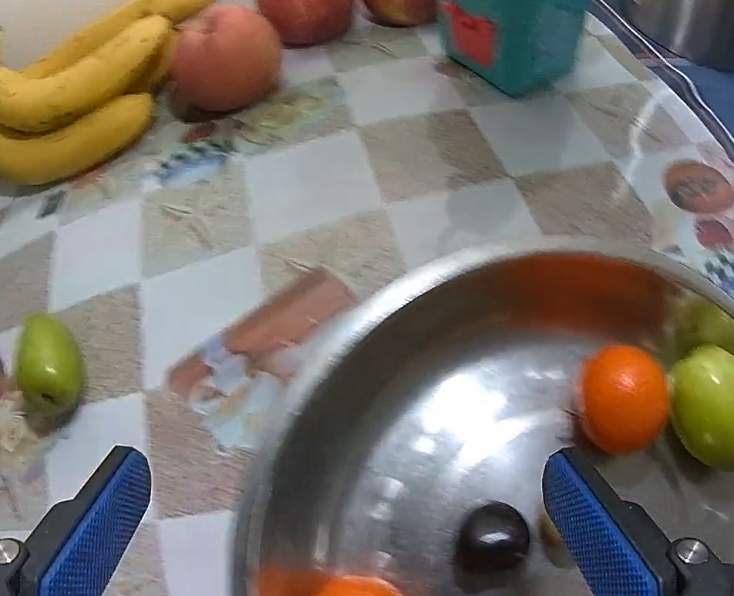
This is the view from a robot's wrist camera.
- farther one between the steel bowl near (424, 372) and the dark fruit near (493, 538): steel bowl
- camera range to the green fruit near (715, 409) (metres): 0.137
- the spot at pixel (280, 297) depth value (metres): 0.216
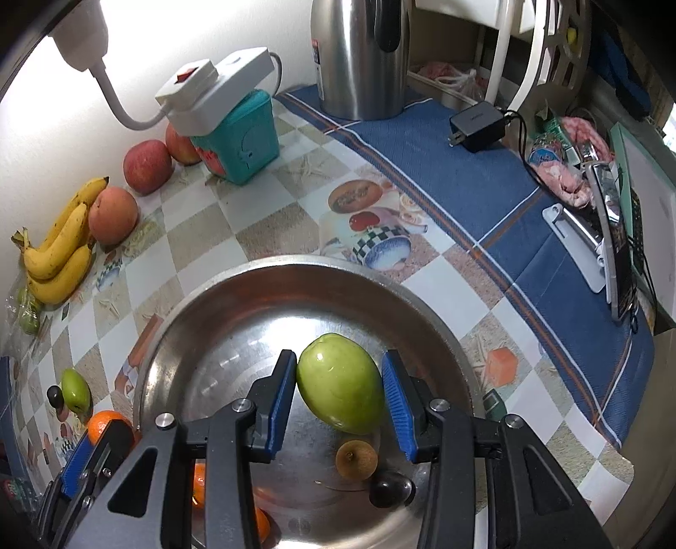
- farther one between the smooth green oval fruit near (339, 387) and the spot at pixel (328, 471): spot at pixel (328, 471)
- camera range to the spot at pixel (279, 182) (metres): 0.248
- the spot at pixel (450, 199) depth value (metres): 0.225
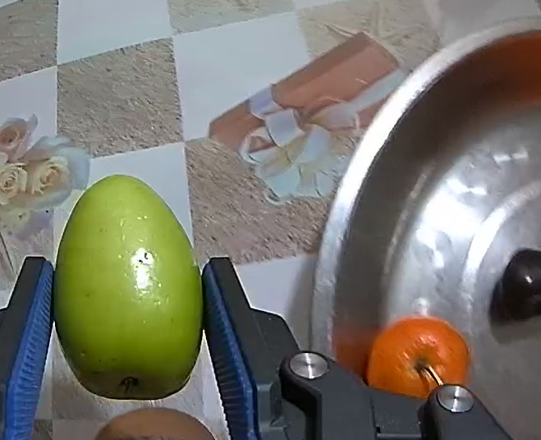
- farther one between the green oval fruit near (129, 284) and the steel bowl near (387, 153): steel bowl
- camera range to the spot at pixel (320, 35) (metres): 0.238
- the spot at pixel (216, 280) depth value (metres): 0.114
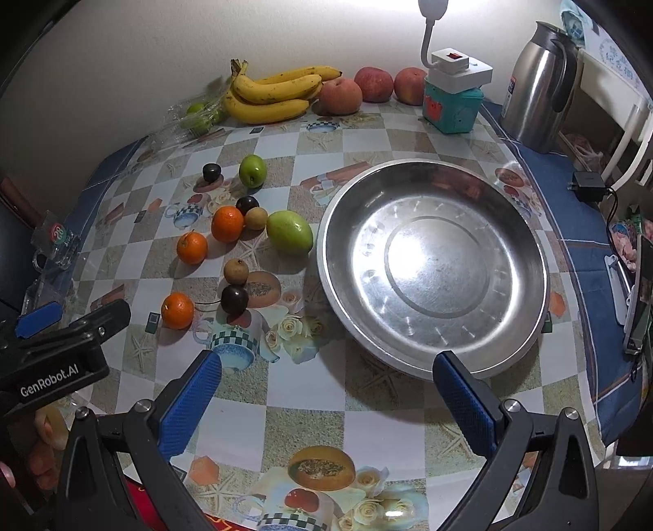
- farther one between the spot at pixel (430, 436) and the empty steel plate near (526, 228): empty steel plate near (526, 228)
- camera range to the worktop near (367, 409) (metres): 0.183
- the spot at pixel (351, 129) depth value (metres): 0.333
